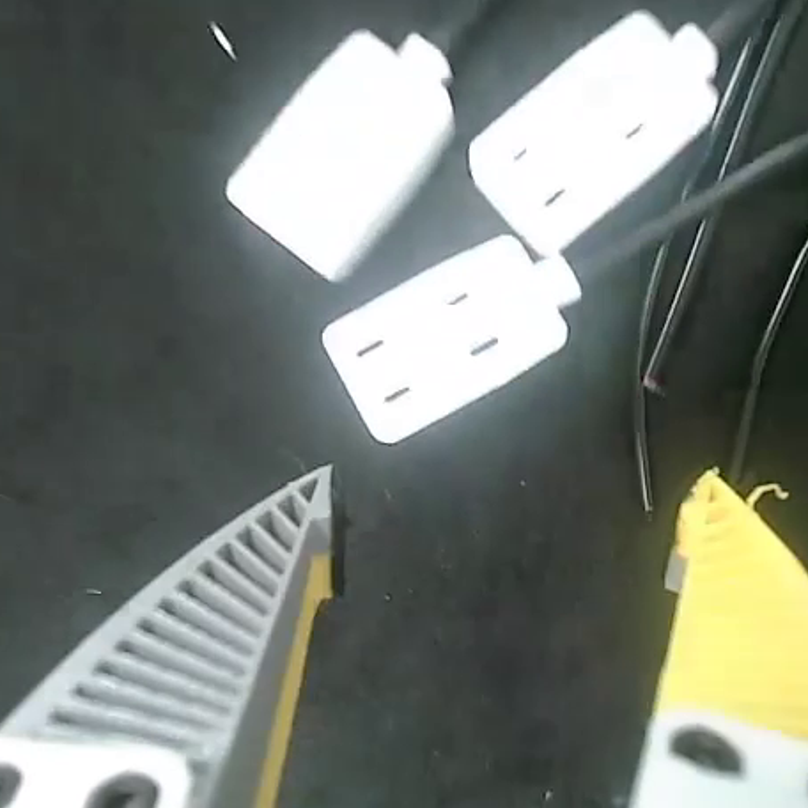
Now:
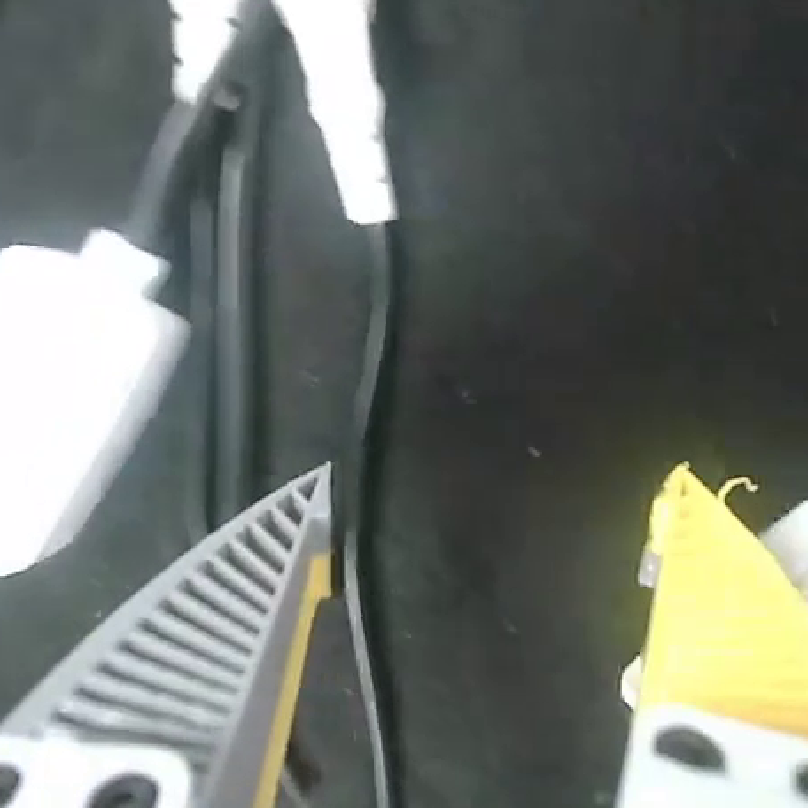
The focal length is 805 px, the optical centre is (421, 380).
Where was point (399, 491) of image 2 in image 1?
out of view
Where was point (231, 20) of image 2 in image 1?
out of view
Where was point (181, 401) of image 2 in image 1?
[680, 180]
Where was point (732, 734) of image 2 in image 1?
on the gripper
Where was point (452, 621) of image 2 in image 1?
out of view
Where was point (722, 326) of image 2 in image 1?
out of view
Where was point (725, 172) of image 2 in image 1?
out of view
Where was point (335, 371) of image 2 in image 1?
out of view
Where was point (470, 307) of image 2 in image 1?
out of view
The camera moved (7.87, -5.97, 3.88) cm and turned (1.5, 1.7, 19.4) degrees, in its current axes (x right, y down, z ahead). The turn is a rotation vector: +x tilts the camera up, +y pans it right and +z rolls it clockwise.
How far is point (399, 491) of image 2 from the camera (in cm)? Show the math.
In image 1: out of view, so can't triangulate
Depth ≈ 14.3 cm
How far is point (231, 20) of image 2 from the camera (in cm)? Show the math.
In image 1: out of view, so can't triangulate
Depth ≈ 14.0 cm
